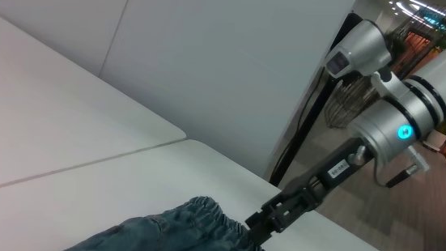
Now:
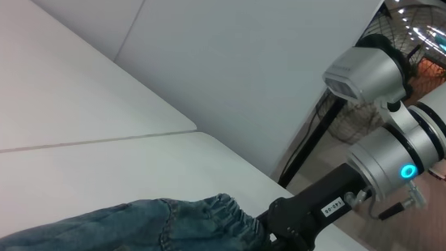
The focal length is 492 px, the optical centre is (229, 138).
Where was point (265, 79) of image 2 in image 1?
[249, 82]
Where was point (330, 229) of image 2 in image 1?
[324, 223]
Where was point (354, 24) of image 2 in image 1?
[330, 22]
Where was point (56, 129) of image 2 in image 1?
[47, 156]
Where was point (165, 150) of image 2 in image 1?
[156, 163]
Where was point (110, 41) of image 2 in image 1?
[93, 57]
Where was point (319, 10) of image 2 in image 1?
[295, 11]
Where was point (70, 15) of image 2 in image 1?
[51, 34]
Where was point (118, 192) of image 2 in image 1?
[113, 213]
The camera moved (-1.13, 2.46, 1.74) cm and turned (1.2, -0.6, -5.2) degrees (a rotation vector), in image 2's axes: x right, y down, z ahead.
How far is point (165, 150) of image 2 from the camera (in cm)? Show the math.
In image 1: (156, 163)
Lens distortion: small
Without the rotation = (156, 163) rotated by (-1.2, 0.6, 5.2) degrees = (159, 167)
Shift in y = 167 - 150 = 17 px
Pixels from centre = 167 - 138 = 29 px
Depth = (focal length * move down - pixels from centre * move ahead) / shift = (492 * 2.46 - 29 * 1.74) / 17 = (1210.32 - 50.46) / 17 = 1159.86 / 17 = 68.2 cm
